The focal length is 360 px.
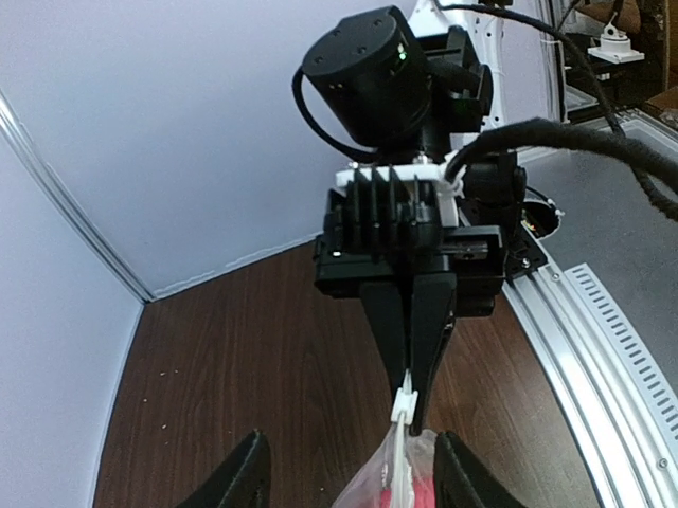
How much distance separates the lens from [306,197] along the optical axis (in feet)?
2.228

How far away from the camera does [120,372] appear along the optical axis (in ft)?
1.991

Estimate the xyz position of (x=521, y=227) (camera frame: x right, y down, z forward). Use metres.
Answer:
(0.263, -0.058, 0.497)

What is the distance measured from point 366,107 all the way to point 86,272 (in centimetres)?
73.7

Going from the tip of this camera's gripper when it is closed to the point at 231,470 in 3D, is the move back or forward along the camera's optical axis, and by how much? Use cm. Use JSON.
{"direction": "back", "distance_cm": 2.3}

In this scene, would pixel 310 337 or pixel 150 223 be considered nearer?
pixel 310 337

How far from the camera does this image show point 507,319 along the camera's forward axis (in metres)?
0.414

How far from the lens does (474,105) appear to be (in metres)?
0.219

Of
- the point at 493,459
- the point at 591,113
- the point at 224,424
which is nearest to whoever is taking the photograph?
the point at 493,459

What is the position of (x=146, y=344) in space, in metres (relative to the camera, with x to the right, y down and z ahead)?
(-0.411, 0.162, 0.637)

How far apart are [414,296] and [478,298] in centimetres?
5.8

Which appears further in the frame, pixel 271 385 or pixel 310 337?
pixel 310 337

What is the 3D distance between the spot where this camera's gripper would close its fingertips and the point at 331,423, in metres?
0.337

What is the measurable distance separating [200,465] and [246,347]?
199 millimetres

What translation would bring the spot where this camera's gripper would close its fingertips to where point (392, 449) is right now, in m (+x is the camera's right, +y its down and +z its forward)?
(0.019, 0.032, 0.055)

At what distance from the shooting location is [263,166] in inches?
24.74

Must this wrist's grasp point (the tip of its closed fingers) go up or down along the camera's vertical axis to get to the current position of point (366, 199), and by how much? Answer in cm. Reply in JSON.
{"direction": "up", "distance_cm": 7.2}

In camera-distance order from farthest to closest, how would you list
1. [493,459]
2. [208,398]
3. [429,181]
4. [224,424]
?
[208,398] → [224,424] → [493,459] → [429,181]

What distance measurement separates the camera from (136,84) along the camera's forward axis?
492mm

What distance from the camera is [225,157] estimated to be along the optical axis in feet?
1.990

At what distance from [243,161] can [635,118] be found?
0.878 m

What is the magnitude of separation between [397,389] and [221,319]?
1.695 ft

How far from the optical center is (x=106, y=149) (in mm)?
557

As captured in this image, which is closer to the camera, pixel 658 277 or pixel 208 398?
pixel 658 277

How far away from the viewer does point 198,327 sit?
0.614 meters

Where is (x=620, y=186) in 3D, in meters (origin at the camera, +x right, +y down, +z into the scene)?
(0.470, -0.135, 0.483)

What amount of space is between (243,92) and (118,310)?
0.541m
